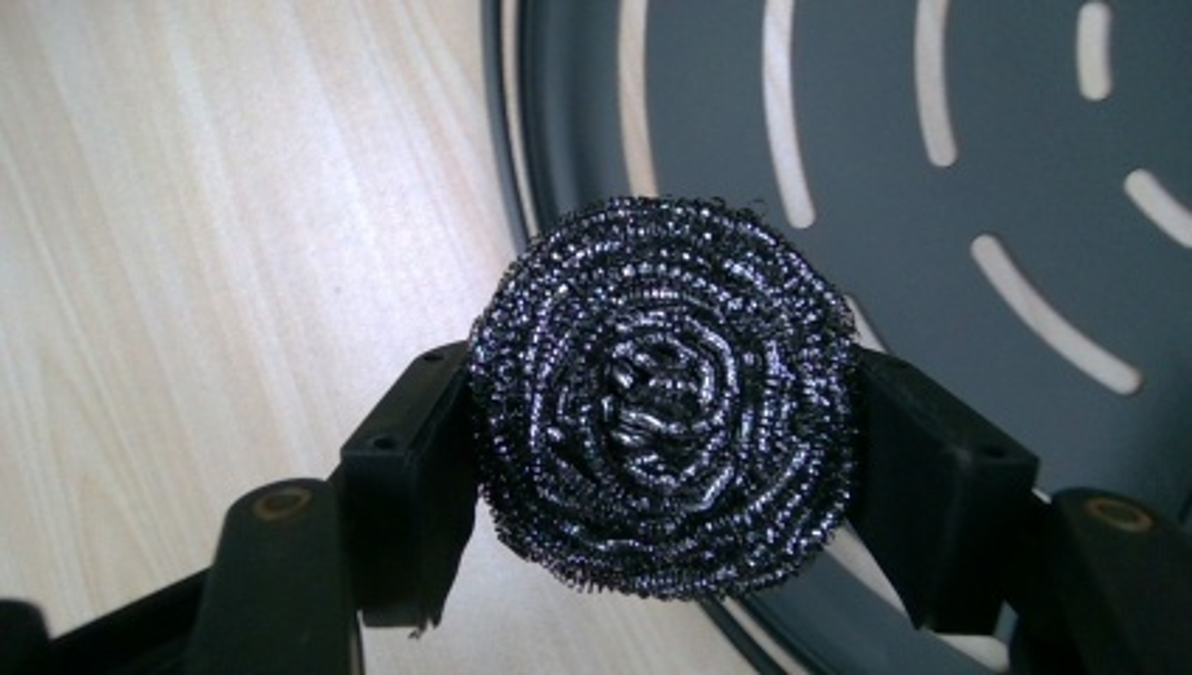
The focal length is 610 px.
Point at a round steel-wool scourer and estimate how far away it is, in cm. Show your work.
Location: (664, 358)
Opposite edges: (662, 201), (662, 597)
Apparent size = 597 - 201 = 396 px
Real size ≈ 4.7 cm
Distance from the camera = focal length · real size / apparent size = 610 · 4.7 / 396 = 7.2 cm
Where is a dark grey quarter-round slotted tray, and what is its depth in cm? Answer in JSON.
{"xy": [1052, 144], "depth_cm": 16.2}
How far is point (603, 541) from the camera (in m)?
0.070
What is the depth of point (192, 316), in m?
0.191
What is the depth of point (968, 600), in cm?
6.6
